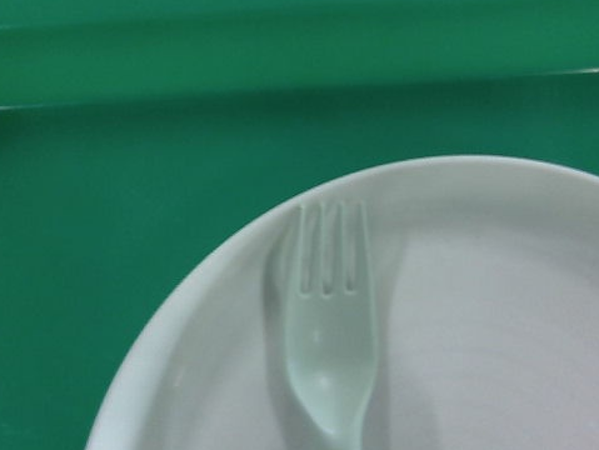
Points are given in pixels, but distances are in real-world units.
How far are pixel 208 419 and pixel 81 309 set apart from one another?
46 mm

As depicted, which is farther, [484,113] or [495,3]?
[484,113]

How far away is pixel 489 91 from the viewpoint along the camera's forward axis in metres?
0.161

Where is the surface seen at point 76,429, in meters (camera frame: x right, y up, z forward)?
(-0.060, -0.055, 0.158)

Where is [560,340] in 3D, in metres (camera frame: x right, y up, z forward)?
(0.069, -0.030, 0.154)

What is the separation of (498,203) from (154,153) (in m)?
0.094

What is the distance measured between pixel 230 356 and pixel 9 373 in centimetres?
6.2

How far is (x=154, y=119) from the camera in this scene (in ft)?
0.530

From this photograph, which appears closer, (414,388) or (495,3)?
(495,3)

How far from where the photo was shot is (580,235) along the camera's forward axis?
0.496 ft

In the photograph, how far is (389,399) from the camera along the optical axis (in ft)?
0.500

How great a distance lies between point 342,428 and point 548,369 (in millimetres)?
56

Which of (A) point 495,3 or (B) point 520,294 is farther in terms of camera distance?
(B) point 520,294

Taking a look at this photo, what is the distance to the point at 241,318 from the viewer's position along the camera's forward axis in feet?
0.497

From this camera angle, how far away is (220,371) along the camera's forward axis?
15.2cm

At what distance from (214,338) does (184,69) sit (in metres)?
0.070

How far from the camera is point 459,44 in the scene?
147mm

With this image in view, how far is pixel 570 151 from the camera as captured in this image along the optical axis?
6.31 inches

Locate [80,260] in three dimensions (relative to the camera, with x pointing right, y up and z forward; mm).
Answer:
(-60, -10, 160)

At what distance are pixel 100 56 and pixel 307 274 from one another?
0.075 m

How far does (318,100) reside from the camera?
6.34 inches
